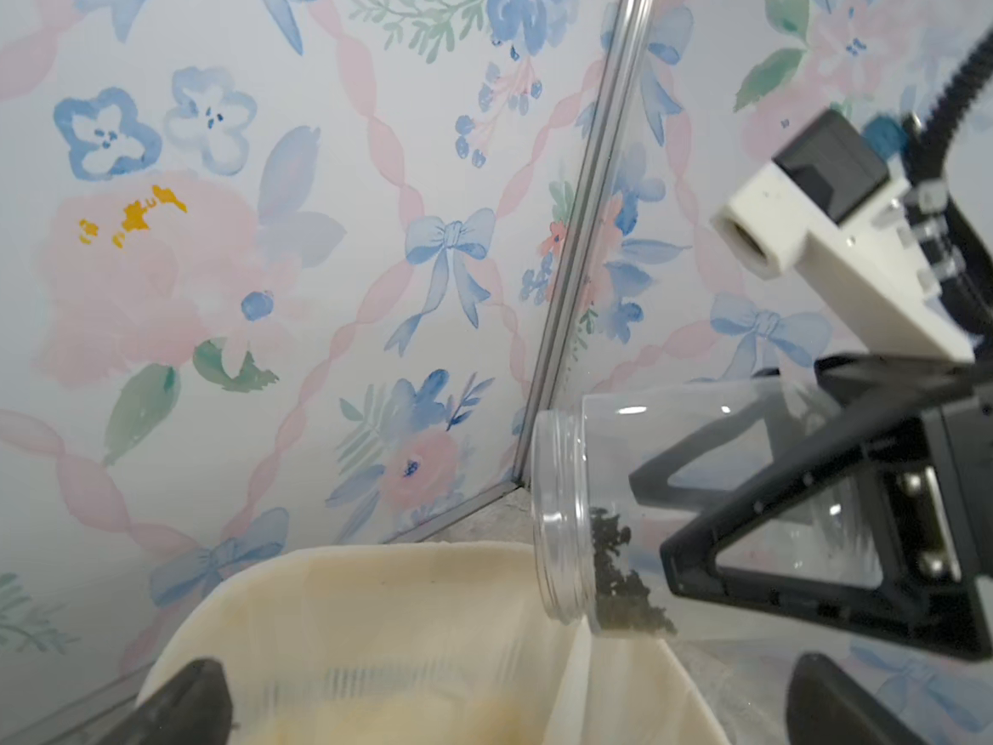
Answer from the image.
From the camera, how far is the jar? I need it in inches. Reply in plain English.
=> About 7.4 inches from the camera.
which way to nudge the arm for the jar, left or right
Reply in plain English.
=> Right, that's it.
